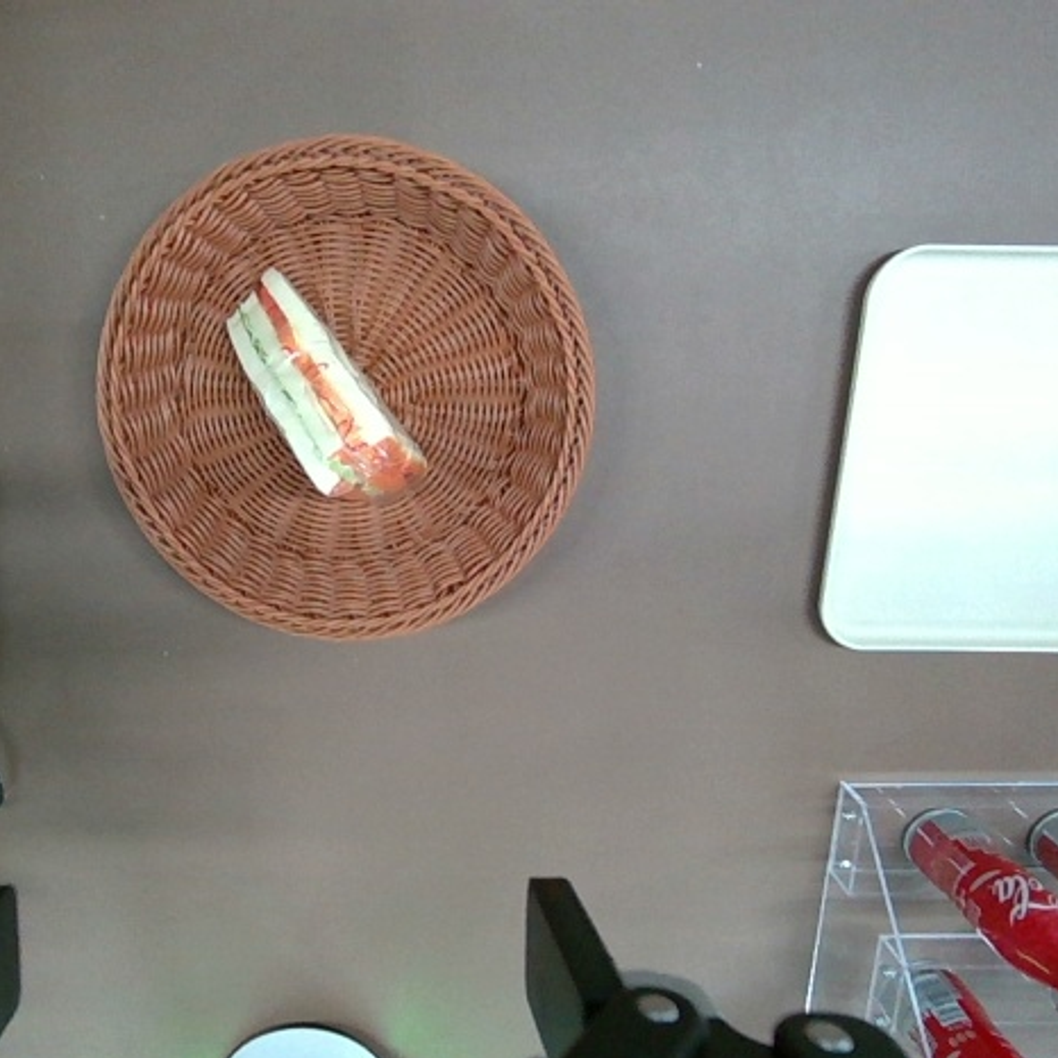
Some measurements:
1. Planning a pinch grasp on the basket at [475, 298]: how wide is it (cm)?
29.4 cm
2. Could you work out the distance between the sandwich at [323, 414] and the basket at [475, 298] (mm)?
144 mm
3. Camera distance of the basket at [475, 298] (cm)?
54.6 cm
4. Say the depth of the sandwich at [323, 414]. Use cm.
46.8 cm
